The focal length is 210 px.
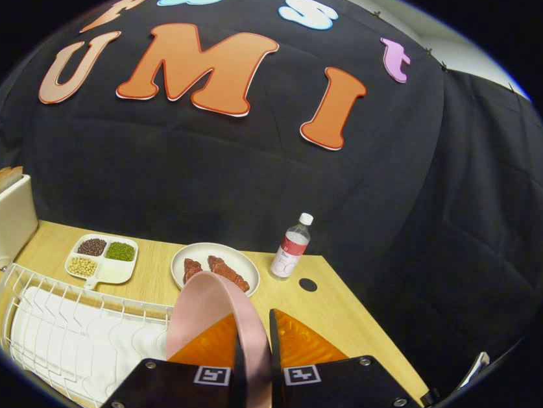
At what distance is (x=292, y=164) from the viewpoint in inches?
21.92

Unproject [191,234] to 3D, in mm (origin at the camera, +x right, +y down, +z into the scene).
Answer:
(-220, 93, 553)

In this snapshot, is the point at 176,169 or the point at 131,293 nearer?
the point at 131,293

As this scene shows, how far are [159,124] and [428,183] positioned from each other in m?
0.911

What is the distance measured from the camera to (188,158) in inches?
18.57

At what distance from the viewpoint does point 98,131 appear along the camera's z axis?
36.3 centimetres

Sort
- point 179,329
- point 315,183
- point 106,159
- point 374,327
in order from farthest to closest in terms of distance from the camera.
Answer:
point 315,183 → point 106,159 → point 374,327 → point 179,329

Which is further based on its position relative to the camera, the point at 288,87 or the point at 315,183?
the point at 315,183

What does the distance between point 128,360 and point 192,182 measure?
17.97 inches

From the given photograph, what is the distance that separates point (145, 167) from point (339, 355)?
536mm

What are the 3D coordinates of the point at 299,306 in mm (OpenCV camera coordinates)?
(62, 243, 391)

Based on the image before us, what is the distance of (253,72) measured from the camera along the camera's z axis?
418 millimetres

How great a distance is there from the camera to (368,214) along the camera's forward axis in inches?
27.50

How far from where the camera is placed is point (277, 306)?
0.375 m

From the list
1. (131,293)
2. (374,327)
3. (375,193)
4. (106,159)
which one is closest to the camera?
(131,293)

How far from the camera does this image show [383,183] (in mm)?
674

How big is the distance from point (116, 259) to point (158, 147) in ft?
0.999

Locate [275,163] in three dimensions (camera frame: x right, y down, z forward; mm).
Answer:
(11, -121, 543)

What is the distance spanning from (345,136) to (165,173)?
49.9 centimetres

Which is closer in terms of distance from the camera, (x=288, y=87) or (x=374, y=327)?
(x=374, y=327)

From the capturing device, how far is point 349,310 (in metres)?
0.410

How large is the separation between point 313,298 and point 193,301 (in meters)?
0.323

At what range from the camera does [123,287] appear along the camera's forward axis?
282 mm
